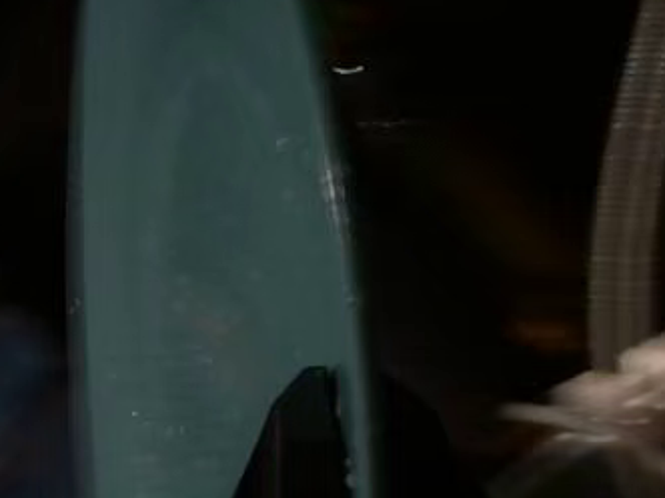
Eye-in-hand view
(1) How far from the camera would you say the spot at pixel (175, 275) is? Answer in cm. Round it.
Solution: 17 cm
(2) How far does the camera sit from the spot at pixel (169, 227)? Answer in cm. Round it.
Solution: 17 cm
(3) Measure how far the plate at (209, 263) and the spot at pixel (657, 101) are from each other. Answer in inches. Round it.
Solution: 11 in
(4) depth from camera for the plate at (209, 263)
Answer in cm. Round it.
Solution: 16 cm
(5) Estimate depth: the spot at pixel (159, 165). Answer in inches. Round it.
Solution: 7 in
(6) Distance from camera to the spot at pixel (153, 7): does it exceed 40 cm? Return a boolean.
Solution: false
